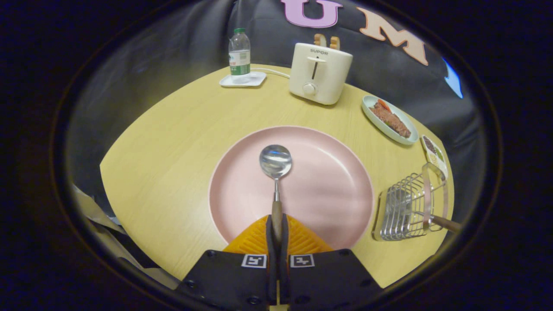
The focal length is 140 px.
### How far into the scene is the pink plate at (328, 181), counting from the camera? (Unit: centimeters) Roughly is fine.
19 centimeters

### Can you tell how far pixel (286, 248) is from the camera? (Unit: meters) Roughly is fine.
0.08 meters

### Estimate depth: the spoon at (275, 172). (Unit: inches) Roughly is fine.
7 inches

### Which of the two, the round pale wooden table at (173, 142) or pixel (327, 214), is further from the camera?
The round pale wooden table at (173, 142)

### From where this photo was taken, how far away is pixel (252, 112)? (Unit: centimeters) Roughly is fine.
27 centimeters

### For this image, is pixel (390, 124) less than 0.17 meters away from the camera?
No

